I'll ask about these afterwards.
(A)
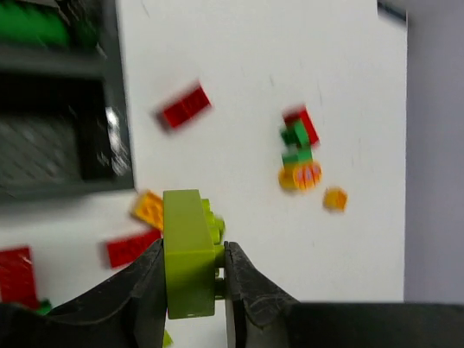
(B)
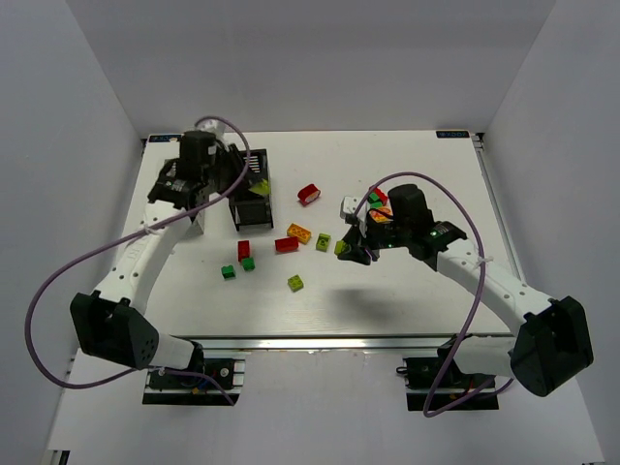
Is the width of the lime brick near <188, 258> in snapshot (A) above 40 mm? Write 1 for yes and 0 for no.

0

